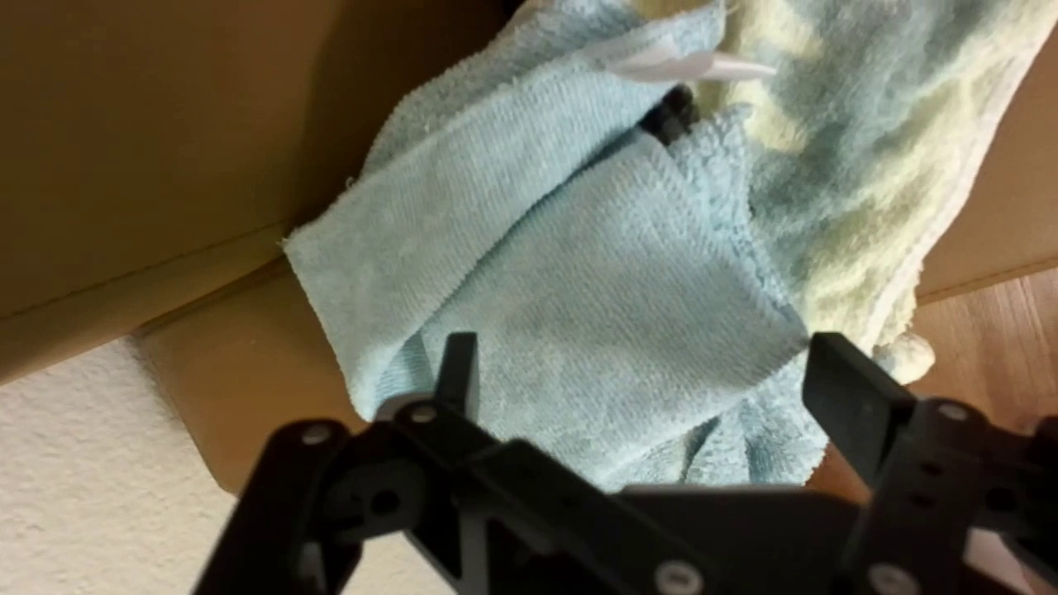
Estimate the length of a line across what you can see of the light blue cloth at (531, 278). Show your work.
Real size ≈ 14.1 cm
Opposite edges: (326, 331), (748, 224)
Size in the image = √((748 - 326)² + (331 - 224)²) = 435 px
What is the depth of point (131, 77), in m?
0.170
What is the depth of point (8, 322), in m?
0.150
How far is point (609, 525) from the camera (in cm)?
7.9
